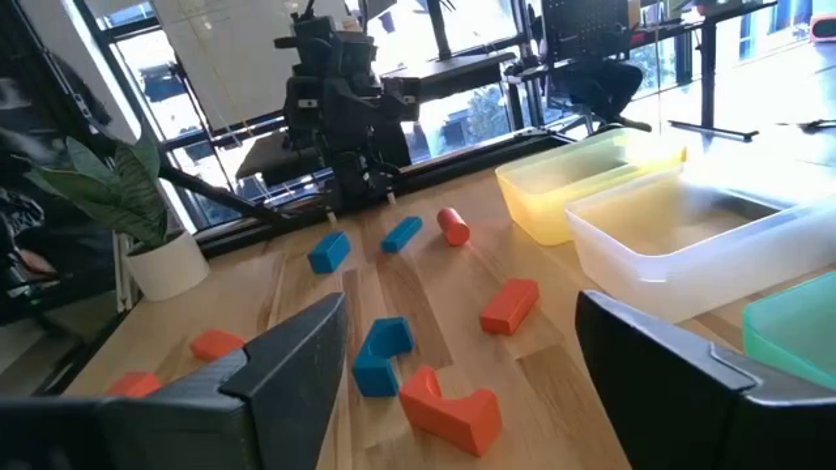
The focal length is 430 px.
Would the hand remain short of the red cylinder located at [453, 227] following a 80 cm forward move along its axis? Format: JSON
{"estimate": false}
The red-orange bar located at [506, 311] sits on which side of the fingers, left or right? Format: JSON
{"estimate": "right"}
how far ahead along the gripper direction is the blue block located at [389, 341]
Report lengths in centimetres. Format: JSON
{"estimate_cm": 21.3}
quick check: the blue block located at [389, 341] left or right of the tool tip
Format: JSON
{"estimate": "left"}
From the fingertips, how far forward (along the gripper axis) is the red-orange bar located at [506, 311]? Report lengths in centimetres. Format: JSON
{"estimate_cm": 22.0}
